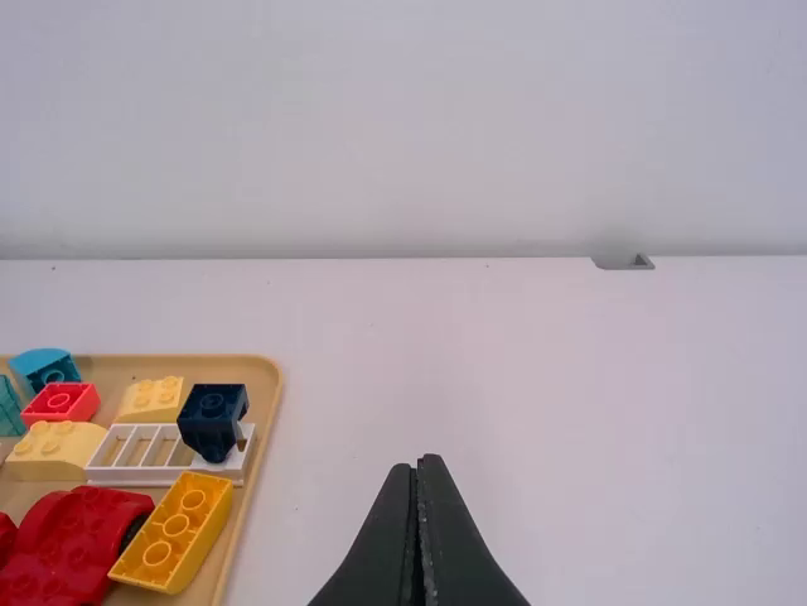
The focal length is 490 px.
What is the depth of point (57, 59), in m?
0.469
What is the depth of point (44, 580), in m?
0.235
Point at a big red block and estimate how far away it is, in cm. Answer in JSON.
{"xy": [82, 548], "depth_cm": 24.7}
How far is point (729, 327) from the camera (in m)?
0.454
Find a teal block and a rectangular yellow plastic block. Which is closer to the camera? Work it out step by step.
Teal block: pixel (8, 408), depth ≈ 33.3 cm
Rectangular yellow plastic block: pixel (187, 542), depth ≈ 25.3 cm
Depths: 25.3 < 33.3
Answer: rectangular yellow plastic block
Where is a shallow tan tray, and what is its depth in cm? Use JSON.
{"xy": [266, 402], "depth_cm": 36.7}
